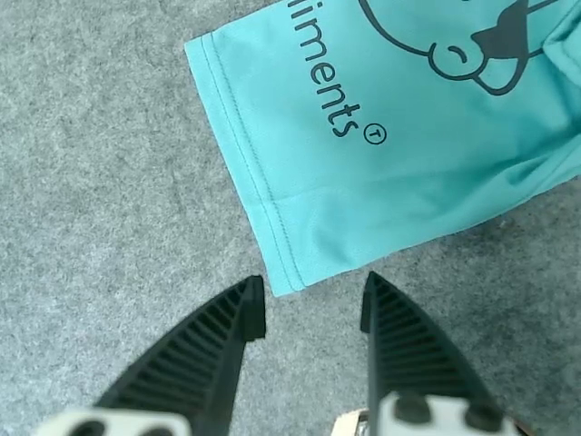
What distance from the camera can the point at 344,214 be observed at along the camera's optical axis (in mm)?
212

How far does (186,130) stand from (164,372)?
15.6 centimetres

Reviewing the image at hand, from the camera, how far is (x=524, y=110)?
200 millimetres

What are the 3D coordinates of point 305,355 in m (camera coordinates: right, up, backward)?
(0.012, -0.077, -0.226)

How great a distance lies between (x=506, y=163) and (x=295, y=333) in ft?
0.451

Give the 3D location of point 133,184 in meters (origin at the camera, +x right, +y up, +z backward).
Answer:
(-0.082, 0.017, -0.229)

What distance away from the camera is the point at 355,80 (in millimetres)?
207

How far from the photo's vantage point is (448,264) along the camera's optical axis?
21.8 cm

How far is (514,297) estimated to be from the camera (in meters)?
0.219

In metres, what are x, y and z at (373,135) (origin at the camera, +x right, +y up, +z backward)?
(0.046, 0.040, -0.208)

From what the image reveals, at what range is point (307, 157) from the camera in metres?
0.212

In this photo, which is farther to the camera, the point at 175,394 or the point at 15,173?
the point at 15,173

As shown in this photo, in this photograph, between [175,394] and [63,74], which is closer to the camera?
[175,394]

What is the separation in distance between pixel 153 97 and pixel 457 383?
0.646ft

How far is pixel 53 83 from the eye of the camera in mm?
226

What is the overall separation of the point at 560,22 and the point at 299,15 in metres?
0.123

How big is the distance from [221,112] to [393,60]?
90 mm

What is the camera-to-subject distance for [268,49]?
8.29 inches

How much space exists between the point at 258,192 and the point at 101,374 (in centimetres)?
14.7

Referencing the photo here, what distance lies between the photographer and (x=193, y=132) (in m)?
0.222
